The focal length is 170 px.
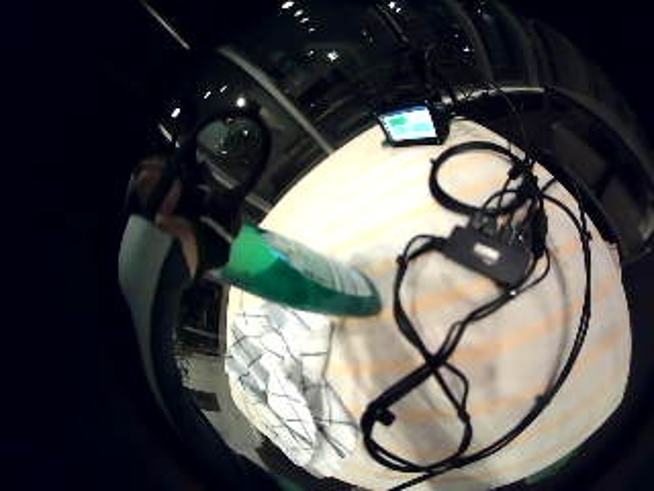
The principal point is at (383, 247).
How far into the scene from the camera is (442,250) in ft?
0.61

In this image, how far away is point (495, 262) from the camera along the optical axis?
0.490ft

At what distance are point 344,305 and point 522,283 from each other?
0.18m

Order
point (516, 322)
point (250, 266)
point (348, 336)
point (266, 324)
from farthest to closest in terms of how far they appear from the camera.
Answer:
point (266, 324), point (348, 336), point (516, 322), point (250, 266)

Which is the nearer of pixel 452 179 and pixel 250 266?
pixel 250 266

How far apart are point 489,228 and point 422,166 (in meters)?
0.17

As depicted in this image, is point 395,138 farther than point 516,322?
Yes

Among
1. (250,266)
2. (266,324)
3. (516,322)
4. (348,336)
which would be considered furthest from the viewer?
(266,324)

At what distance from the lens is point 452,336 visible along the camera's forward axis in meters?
0.15

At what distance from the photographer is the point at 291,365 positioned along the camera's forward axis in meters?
0.22

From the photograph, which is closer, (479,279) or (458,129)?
(479,279)

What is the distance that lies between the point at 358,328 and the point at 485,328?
6.20 inches

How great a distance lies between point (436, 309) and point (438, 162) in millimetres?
226

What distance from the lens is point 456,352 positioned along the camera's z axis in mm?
146

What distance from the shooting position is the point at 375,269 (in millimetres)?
231

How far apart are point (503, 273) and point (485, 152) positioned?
216 millimetres

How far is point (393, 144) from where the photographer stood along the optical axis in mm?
321

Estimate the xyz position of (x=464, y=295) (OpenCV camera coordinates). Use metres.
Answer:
(0.091, 0.054, 0.168)

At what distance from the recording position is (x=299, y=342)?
234mm

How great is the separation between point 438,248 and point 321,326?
0.20 m

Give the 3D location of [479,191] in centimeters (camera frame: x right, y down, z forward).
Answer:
(13.7, -8.0, 20.6)

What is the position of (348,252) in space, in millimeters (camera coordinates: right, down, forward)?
(-56, 8, 265)

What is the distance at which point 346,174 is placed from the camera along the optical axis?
365 millimetres
